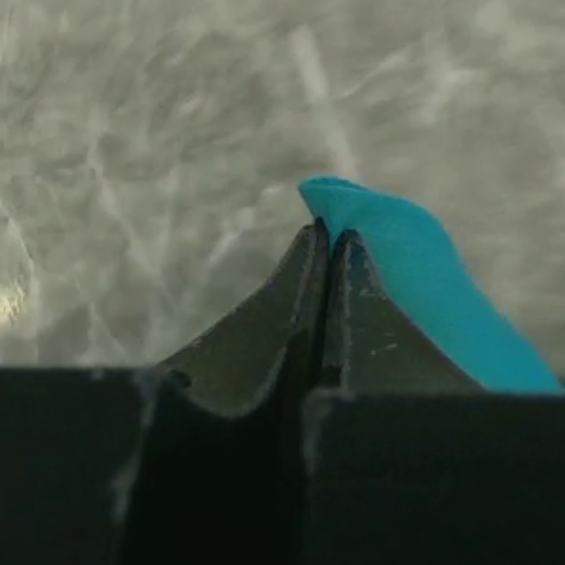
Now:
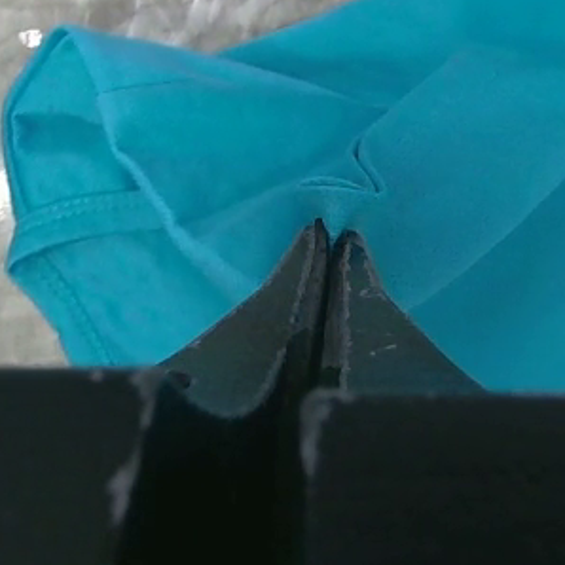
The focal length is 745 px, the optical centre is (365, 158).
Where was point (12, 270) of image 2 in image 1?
out of view
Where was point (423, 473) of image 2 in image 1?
on the gripper
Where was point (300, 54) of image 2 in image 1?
hidden
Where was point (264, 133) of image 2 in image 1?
hidden
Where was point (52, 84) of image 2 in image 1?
hidden
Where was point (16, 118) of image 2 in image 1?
out of view
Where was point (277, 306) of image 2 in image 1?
on the gripper
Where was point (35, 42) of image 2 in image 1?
out of view
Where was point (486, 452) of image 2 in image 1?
on the gripper
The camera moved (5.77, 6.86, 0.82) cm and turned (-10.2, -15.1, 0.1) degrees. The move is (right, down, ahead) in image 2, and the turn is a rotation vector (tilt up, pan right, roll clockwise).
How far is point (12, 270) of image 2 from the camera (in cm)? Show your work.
Match in image 1: out of view, so can't triangulate
Depth ~ 24.9 cm
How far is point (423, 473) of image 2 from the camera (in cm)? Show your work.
Match in image 1: it moves with the camera, so can't triangulate
Depth ~ 3.1 cm
